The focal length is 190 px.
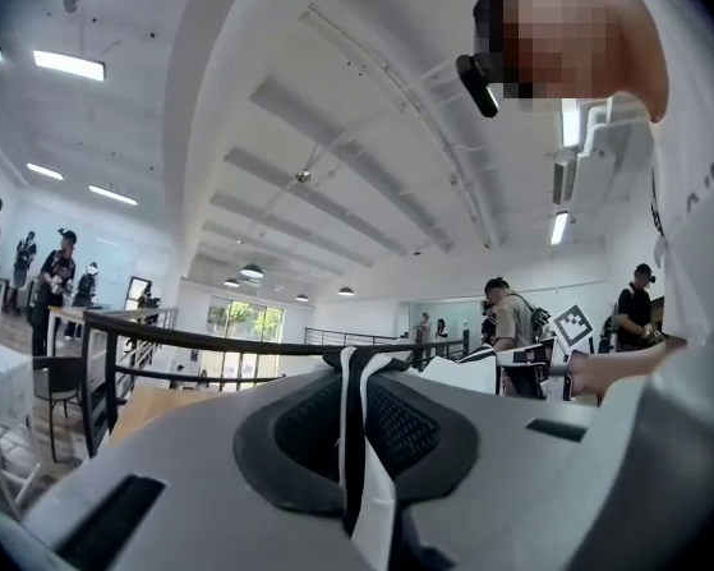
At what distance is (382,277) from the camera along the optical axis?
633.0 centimetres

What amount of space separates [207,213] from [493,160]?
6.134m

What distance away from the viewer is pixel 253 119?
1.956m

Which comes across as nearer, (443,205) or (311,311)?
(443,205)

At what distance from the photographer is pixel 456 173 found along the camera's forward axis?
235.2 centimetres

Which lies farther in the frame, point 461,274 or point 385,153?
point 461,274

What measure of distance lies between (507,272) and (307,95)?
537.5 cm

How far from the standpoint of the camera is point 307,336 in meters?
6.644

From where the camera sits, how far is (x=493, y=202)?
3.045 m

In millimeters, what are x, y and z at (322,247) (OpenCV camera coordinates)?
(-1010, -1124, 5545)

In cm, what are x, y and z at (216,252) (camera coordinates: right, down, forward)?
(-457.6, -104.3, 541.0)

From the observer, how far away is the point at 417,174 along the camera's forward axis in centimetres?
287.9

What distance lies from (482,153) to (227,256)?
6.991 metres

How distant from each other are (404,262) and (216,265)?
6.250m

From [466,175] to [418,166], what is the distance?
767mm

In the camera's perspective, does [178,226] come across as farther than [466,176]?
No

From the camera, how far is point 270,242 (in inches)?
214.00

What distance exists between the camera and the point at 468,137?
1900 millimetres

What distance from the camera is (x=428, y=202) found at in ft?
11.682

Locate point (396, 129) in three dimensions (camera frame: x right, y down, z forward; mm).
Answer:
(541, -2052, 2100)

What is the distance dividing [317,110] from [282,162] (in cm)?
124.3

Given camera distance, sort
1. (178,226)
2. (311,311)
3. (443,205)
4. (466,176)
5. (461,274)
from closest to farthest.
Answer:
(178,226), (466,176), (443,205), (461,274), (311,311)

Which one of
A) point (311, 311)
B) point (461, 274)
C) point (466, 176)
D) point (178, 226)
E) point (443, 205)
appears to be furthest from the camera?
point (311, 311)
